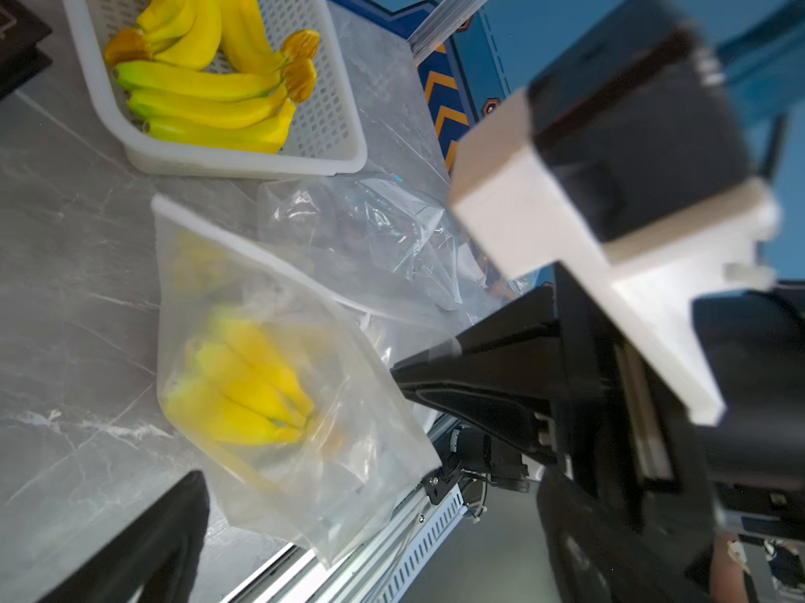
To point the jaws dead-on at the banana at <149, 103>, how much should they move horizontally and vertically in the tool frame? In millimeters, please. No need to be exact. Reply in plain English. To center the banana at <149, 103> on the tool axis, the gripper moves 200 millimeters left and 95 millimeters up.
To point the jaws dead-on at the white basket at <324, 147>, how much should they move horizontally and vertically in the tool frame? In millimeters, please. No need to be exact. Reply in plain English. To center the white basket at <324, 147> on the tool axis, the gripper moves 67 millimeters left and 51 millimeters up.
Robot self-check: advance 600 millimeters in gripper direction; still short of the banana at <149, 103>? no
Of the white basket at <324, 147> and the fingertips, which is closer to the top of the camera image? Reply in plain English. The white basket at <324, 147> is nearer the top of the camera image than the fingertips.
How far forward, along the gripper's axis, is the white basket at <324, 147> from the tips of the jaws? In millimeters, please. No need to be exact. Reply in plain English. Measured along the approach axis, the fingertips are short of the white basket at <324, 147> by 413 millimeters.
